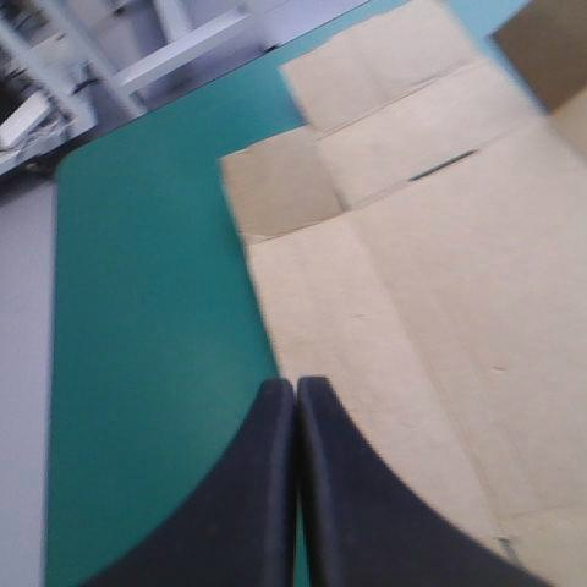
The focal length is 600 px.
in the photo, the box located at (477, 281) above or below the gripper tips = above
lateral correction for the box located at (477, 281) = right
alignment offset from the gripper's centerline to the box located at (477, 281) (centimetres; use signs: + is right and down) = (13.5, 9.3)
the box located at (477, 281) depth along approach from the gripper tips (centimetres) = 29.7
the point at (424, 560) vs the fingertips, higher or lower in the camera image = lower
